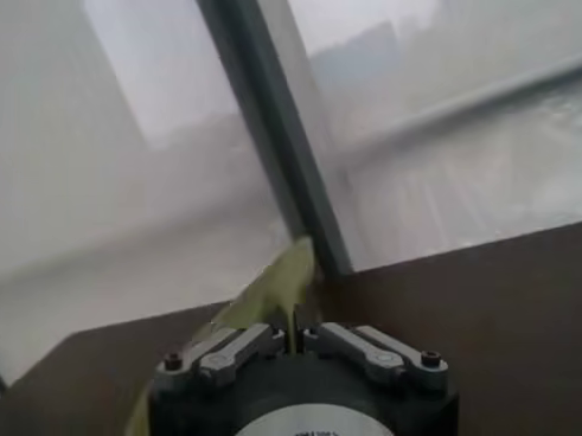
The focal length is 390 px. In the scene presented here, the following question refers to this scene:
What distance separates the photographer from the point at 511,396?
29.9cm

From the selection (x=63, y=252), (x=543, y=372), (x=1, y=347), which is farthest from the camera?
(x=1, y=347)

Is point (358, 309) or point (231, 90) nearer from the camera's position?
point (358, 309)

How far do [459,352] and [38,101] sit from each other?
874mm

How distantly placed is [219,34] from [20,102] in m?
0.470

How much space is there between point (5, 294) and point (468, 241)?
3.749 feet

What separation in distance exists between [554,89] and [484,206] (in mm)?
216

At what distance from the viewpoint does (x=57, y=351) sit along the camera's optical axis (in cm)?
65.0

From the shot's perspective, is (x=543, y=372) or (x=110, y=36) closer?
(x=543, y=372)

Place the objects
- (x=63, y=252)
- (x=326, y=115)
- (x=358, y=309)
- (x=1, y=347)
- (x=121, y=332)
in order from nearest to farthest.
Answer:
(x=358, y=309) → (x=121, y=332) → (x=326, y=115) → (x=63, y=252) → (x=1, y=347)

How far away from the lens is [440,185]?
0.736 meters

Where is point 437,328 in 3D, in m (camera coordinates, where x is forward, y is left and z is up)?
(0.391, -0.145, -0.110)

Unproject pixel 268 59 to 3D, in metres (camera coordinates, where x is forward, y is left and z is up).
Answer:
(0.650, 0.038, 0.262)

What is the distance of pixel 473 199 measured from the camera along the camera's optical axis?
2.407 ft

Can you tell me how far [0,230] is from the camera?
92.5 cm

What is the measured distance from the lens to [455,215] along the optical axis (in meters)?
0.749

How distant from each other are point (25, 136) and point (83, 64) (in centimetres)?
22.6

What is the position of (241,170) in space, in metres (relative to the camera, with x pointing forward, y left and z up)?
(0.777, 0.100, 0.095)

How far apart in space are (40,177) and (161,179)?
29.5cm

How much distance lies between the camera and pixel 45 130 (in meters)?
0.805

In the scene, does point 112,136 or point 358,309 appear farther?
point 112,136

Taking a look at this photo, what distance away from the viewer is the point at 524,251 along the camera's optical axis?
1.515 feet

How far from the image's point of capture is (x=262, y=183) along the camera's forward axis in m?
0.770
